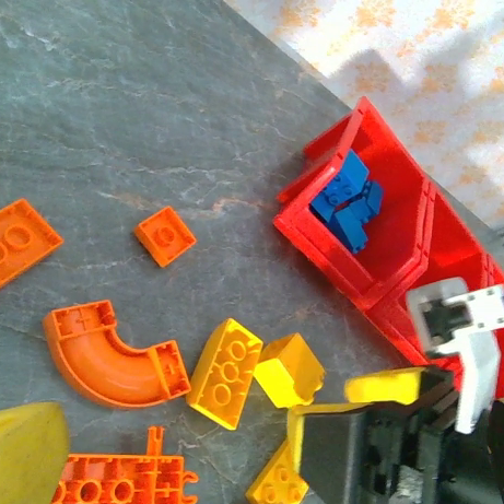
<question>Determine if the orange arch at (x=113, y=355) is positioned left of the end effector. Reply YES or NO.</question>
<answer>YES</answer>
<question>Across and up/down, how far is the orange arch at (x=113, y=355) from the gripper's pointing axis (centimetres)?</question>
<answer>left 8.9 centimetres, then down 7.7 centimetres</answer>
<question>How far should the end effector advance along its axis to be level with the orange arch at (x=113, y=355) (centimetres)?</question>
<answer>12.0 centimetres</answer>
